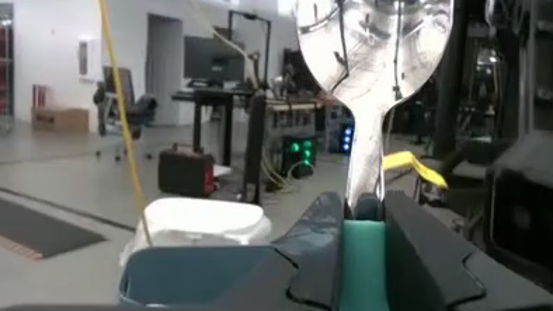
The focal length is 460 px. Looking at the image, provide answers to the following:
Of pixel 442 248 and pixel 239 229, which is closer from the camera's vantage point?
pixel 442 248

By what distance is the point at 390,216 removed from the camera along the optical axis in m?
0.092

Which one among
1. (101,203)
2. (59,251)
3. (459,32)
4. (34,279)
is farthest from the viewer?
(101,203)

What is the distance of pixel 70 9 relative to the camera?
584.8 cm

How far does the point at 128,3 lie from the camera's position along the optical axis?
574.2 cm

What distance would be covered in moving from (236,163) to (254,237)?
112.51 inches

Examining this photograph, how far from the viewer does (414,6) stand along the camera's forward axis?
119 millimetres

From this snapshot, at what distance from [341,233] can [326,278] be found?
1.9cm

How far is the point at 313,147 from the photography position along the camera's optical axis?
16.501 ft

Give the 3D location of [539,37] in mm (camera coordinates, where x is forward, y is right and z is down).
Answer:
(343, 211, -95)

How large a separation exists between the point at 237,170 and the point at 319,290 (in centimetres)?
431.3

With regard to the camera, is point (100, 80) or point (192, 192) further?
point (100, 80)

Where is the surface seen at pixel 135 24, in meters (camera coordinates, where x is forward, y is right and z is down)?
(5.751, -1.736, -1.632)

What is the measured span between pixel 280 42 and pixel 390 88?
552.1 centimetres

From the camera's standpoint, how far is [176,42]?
5.755 meters

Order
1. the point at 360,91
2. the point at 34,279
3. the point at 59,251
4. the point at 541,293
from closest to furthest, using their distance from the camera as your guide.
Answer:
the point at 541,293
the point at 360,91
the point at 34,279
the point at 59,251

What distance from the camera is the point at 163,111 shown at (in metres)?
5.772

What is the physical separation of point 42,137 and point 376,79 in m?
6.293

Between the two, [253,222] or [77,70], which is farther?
[77,70]

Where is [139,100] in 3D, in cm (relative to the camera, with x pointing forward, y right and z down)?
(570.2, -165.5, -68.2)

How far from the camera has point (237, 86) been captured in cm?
435.8

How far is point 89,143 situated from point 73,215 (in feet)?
7.818

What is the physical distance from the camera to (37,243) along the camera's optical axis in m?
2.965
